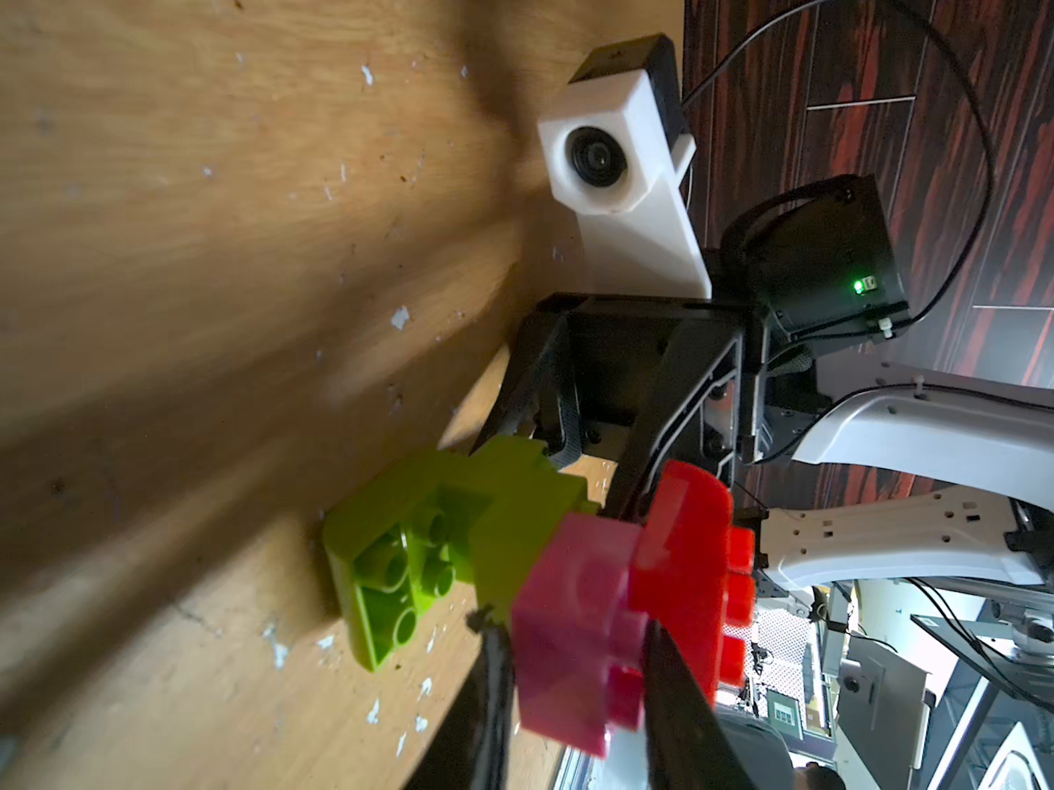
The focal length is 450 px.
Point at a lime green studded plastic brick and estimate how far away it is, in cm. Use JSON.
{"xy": [457, 517], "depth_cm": 12.8}
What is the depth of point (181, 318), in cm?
8.0
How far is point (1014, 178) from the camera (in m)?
0.524
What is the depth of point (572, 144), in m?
0.147
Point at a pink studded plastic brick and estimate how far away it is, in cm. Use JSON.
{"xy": [556, 674], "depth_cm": 10.4}
